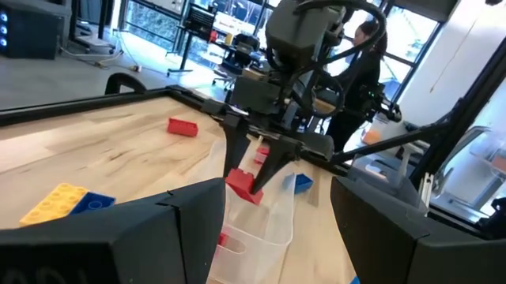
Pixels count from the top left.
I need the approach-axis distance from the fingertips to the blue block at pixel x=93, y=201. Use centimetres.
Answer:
15.1
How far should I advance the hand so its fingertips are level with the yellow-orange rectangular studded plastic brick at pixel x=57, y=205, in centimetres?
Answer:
13.2
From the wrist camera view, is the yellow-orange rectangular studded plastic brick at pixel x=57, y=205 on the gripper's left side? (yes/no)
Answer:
yes
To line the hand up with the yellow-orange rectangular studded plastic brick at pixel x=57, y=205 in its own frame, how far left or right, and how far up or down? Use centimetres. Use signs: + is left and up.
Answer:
[+22.0, -9.6]
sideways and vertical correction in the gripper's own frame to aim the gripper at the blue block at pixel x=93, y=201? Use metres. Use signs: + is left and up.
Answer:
[+0.195, -0.104]
